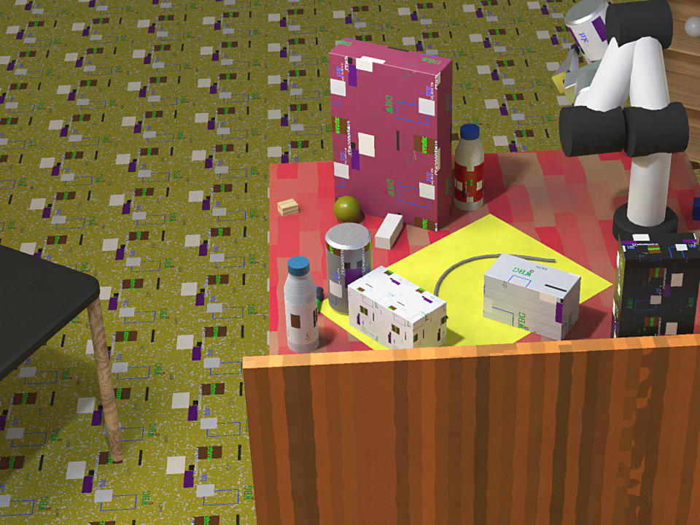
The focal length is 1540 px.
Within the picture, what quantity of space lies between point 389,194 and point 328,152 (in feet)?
6.329

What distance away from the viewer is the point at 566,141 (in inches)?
89.82

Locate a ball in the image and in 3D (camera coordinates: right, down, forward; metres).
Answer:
(347, 209), at (-0.004, -0.082, 2.400)

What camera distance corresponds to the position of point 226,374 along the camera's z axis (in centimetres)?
352.8

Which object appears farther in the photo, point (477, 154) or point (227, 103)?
point (227, 103)

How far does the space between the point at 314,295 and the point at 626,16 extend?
0.621 m

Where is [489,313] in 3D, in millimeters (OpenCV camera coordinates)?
(200, 74, 2207)

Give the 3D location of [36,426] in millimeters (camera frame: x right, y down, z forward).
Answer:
(-692, 361, 3400)

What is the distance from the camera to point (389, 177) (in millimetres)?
2384

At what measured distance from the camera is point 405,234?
2.397 m

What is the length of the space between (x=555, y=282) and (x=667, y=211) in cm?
31.0

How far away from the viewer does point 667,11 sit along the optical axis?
2.256 metres

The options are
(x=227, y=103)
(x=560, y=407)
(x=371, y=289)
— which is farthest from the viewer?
(x=227, y=103)

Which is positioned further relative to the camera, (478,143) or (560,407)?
(478,143)

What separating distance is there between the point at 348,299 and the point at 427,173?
0.262 meters

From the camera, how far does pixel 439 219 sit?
2.395 m

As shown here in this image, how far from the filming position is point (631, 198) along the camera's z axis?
7.633ft

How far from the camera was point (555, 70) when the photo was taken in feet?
15.324
